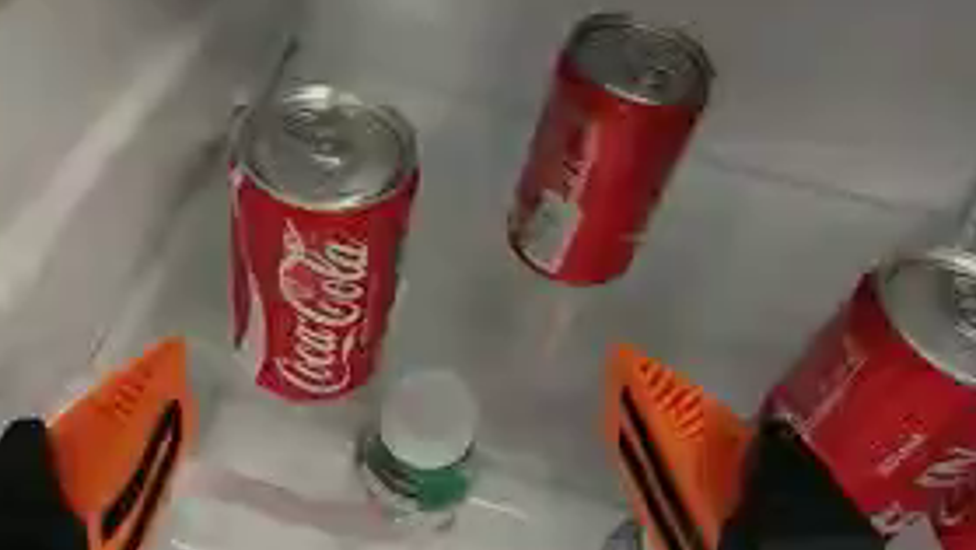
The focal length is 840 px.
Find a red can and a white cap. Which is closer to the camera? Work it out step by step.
Red can: at (316, 267), depth: about 25.0 cm
White cap: at (418, 429), depth: about 34.5 cm
Depths: 25.0 < 34.5
Closer to the camera: red can
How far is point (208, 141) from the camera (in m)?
0.36
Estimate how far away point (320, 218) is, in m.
0.24
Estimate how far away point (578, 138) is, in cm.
31.1
